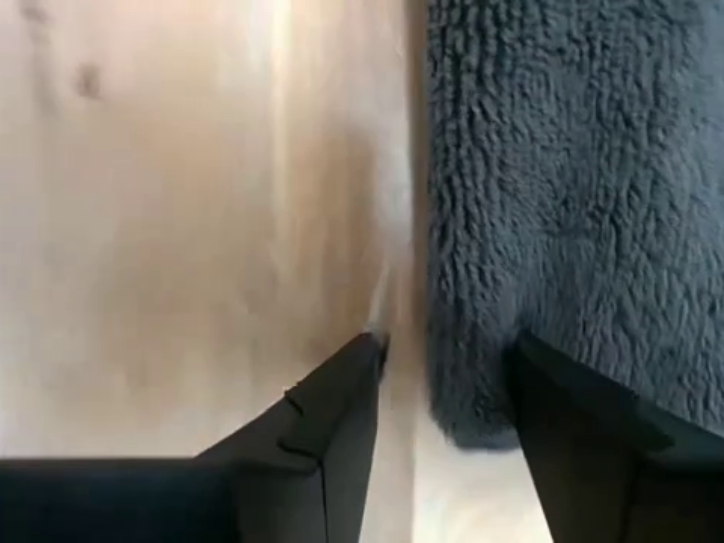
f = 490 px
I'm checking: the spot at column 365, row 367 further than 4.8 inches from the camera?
no
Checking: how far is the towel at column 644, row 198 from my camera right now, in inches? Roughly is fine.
That's 4 inches.
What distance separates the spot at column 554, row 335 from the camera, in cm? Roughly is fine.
11 centimetres or so.
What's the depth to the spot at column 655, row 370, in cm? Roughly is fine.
That's 11 centimetres.
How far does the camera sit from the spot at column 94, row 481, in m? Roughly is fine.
Looks like 0.04 metres.
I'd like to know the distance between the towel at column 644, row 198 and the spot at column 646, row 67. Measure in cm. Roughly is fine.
About 3 centimetres, straight-line.
